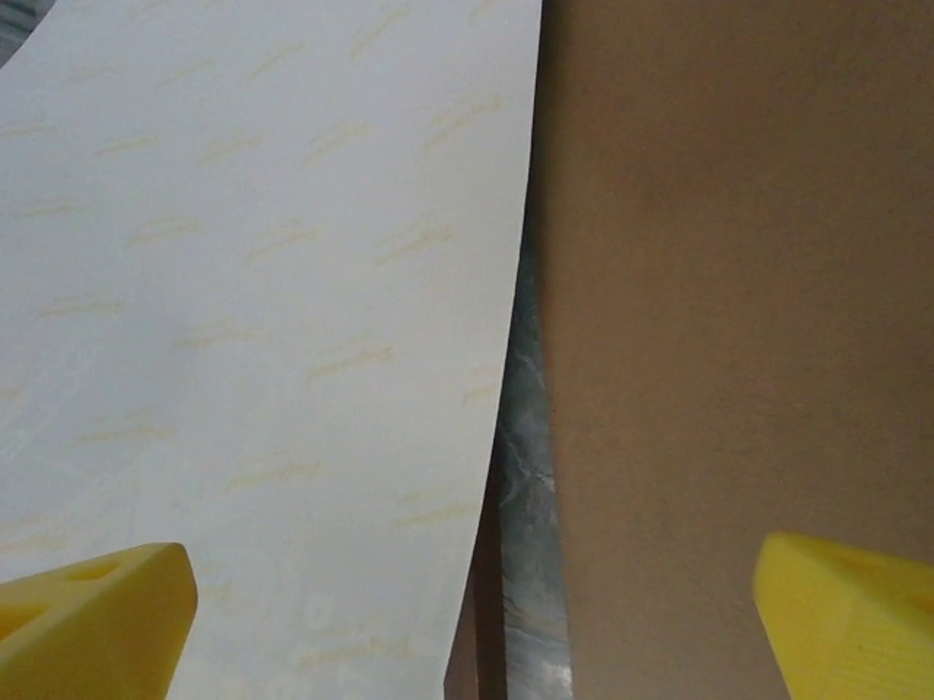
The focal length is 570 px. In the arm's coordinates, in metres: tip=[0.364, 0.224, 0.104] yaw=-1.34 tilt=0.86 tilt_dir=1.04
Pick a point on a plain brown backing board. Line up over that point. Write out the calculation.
Plain brown backing board: at (734, 168)
Where the gripper would land: (669, 502)
Gap right in the image: about 0.024 m
Gap up in the image: about 0.088 m
Image right, in the arm's axes = (cos(yaw), sin(yaw)) = (cos(-1.34), sin(-1.34)) = (0.229, -0.973)
Image up, in the arm's axes = (-sin(yaw), cos(yaw)) = (0.973, 0.229)
Move = gap right * image right + gap up * image up = 0.024 * (0.229, -0.973) + 0.088 * (0.973, 0.229) = (0.091, -0.003) m
Goal = tip + move = (0.364, 0.224) + (0.091, -0.003) = (0.455, 0.221) m
Distance to move = sqrt(0.091^2 + (-0.003)^2) = 0.091 m
Lined up before the move (within 0.02 m)? 0.091 >= 0.02, so no
